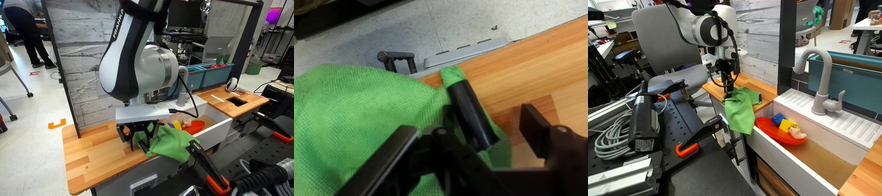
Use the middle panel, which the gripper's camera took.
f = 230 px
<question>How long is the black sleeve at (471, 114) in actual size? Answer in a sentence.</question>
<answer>It's about 54 millimetres long.</answer>
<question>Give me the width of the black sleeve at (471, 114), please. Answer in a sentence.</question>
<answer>I'd put it at 21 millimetres.</answer>
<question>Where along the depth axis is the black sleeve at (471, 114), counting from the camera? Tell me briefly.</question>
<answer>Roughly 168 millimetres from the viewpoint.</answer>
